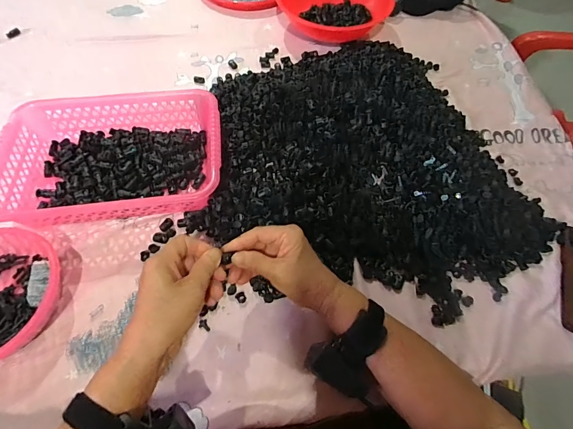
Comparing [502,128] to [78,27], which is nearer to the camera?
[502,128]

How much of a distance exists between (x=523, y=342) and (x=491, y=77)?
1.792 ft

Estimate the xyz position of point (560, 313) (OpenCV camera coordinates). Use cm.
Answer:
(36.5, 13.1, 45.8)

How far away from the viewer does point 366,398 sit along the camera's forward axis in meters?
0.391

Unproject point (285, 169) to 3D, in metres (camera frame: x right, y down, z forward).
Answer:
(-0.001, -0.074, 0.556)

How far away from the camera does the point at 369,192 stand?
1.763 ft

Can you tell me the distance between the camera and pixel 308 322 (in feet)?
1.466

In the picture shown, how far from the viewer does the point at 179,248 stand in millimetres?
367

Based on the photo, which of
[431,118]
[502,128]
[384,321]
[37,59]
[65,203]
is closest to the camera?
[384,321]

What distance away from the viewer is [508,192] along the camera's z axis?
1.679 ft

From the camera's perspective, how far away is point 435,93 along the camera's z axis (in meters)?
0.632

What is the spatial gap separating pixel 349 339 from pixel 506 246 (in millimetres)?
277

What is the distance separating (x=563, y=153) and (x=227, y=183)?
58.6 cm

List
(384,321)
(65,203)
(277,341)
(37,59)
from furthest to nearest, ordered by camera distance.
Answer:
(37,59) > (65,203) > (277,341) > (384,321)

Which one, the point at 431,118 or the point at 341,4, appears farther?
the point at 341,4

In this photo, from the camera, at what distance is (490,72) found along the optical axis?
0.712 metres

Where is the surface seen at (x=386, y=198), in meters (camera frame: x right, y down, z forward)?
(0.155, -0.026, 0.529)

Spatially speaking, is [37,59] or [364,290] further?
[37,59]

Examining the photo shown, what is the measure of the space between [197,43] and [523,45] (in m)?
0.837

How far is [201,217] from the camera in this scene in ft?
1.664

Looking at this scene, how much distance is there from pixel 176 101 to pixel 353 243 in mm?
366

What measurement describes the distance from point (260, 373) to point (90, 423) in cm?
18.5

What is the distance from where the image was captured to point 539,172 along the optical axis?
0.568m
